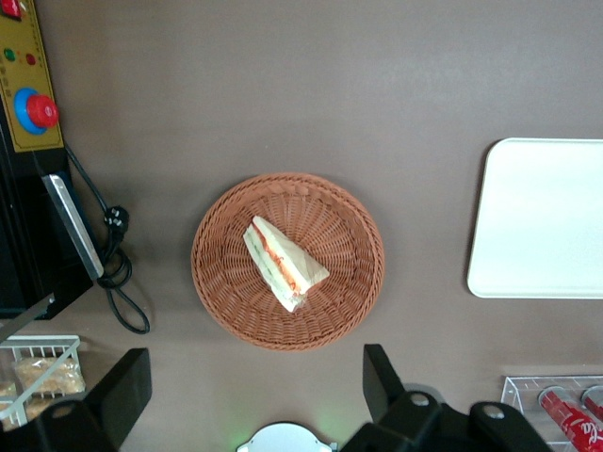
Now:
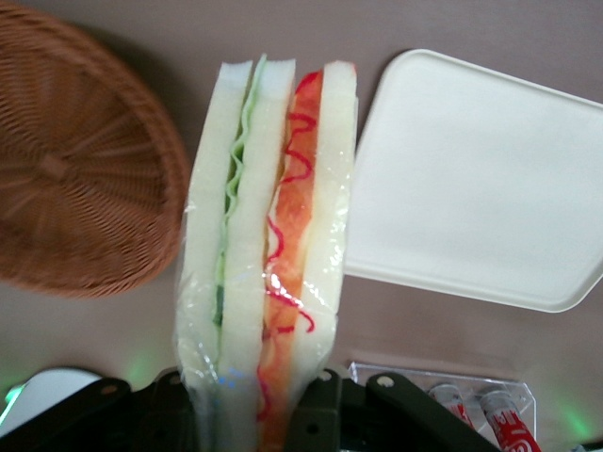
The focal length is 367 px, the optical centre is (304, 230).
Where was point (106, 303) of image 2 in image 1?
[311, 358]
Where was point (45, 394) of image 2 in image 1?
[273, 442]
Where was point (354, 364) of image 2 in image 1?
[509, 378]
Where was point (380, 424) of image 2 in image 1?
on the gripper
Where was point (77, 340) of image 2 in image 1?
[288, 395]
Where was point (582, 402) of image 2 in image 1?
out of view
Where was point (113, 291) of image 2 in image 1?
[332, 339]
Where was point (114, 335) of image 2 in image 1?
[315, 386]
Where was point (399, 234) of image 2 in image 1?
[520, 260]
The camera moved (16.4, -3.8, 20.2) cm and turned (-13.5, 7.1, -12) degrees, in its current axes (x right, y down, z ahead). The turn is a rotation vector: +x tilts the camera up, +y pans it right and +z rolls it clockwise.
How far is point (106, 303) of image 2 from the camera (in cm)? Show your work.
Match in image 1: (311, 358)
Lens distortion: small
With the camera's turn undone = (311, 358) rotated by (13.5, -7.1, 12) degrees = (249, 262)
Disparity in x = 249 - 106 = 143 px
Pixels from centre = 249 - 304 = -55 px
Depth = (focal length * move right - pixels from centre * move ahead) / disparity = (367 * 16.4 - (-55) * 20.2) / 143 = (6018.8 - (-1111)) / 143 = 7129.8 / 143 = 49.9 cm
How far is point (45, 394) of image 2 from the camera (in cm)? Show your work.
Match in image 1: (273, 442)
Lens distortion: small
With the camera's turn undone = (273, 442) rotated by (13.5, -7.1, 12) degrees = (200, 328)
Disparity in x = 200 - 45 = 155 px
Pixels from centre = 200 - 304 = -104 px
Depth = (focal length * move right - pixels from centre * move ahead) / disparity = (367 * 16.4 - (-104) * 20.2) / 155 = (6018.8 - (-2100.8)) / 155 = 8119.6 / 155 = 52.4 cm
